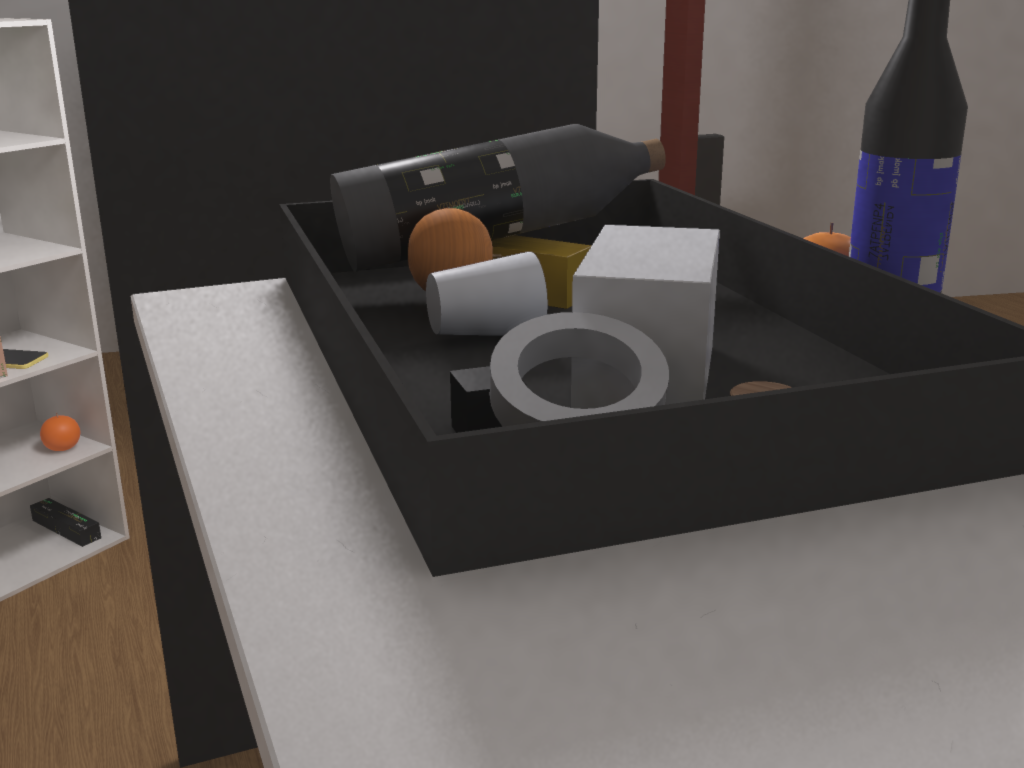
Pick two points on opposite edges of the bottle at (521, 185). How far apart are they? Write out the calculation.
Physical size ~ 31.6 cm
Opposite edges: (337, 224), (664, 155)
Apparent size = sqrt((664 - 337)**2 + (224 - 155)**2) = 334 px
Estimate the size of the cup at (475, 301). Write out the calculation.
Physical size ~ 9.5 cm
Opposite edges: (428, 312), (545, 287)
Apparent size = sqrt((545 - 428)**2 + (312 - 287)**2) = 120 px
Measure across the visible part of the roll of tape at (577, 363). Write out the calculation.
Physical size ~ 10.9 cm
Opposite edges: (490, 375), (661, 352)
Apparent size = sqrt((661 - 490)**2 + (375 - 352)**2) = 173 px
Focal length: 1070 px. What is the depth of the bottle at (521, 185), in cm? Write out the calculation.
Distance from the camera = focal length * physical size / apparent size = 1070 * 31.6 / 334 = 101.2 cm
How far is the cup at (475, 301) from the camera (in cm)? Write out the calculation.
Distance from the camera = focal length * physical size / apparent size = 1070 * 9.5 / 120 = 84.7 cm
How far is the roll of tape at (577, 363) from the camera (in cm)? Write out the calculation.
Distance from the camera = focal length * physical size / apparent size = 1070 * 10.9 / 173 = 67.4 cm
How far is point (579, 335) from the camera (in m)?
0.69
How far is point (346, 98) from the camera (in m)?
1.34
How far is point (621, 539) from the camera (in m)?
0.57
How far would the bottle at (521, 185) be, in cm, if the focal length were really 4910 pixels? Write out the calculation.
Distance from the camera = focal length * physical size / apparent size = 4910 * 31.6 / 334 = 464.5 cm
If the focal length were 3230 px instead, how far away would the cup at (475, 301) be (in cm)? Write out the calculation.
Distance from the camera = focal length * physical size / apparent size = 3230 * 9.5 / 120 = 255.7 cm
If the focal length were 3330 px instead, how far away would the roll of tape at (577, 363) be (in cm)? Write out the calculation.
Distance from the camera = focal length * physical size / apparent size = 3330 * 10.9 / 173 = 209.8 cm
